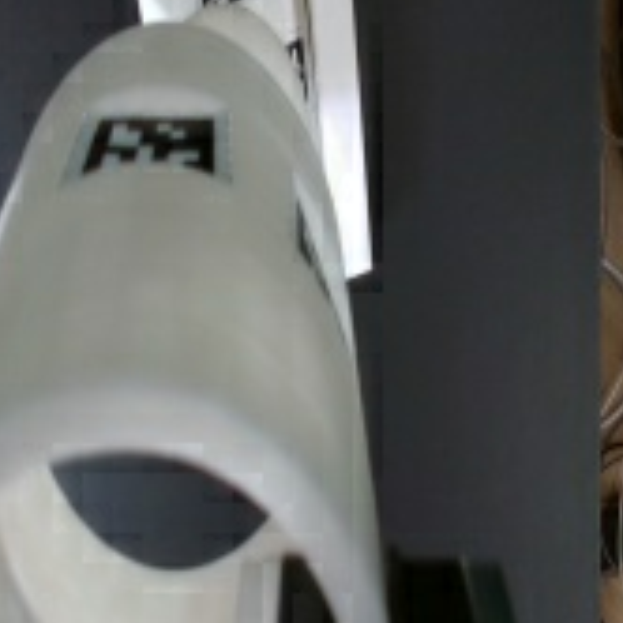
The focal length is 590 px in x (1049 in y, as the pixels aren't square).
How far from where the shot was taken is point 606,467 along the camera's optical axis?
1.198 meters

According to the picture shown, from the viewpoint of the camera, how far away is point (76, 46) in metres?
0.316

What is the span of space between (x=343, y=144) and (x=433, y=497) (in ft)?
0.505

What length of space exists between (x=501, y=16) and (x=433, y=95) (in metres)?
0.046

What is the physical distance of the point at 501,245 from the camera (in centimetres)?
36.2

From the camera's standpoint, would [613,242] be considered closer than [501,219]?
No

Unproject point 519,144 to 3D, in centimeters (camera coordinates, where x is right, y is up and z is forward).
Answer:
(12.5, 5.7, 35.2)

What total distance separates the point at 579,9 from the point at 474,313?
0.118 metres

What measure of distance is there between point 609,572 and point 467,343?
3.387 feet

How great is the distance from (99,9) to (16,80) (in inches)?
1.90

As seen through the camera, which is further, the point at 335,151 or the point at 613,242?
the point at 613,242

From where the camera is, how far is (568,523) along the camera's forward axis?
0.400 meters

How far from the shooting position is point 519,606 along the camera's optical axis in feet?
1.339

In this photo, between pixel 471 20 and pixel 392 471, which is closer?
pixel 471 20

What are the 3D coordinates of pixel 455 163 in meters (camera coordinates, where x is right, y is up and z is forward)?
(0.086, 0.050, 0.350)

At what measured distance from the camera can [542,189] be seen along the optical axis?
14.12 inches

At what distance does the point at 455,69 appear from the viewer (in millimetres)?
340

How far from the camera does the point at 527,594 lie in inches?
16.02

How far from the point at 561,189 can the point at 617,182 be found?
2.830ft

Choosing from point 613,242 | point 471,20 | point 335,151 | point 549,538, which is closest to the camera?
point 335,151

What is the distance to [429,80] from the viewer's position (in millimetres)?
340

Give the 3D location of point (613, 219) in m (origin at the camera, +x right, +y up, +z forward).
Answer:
(0.577, 0.099, 1.119)

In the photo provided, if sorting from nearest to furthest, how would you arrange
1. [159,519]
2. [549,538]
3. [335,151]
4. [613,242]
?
1. [335,151]
2. [159,519]
3. [549,538]
4. [613,242]
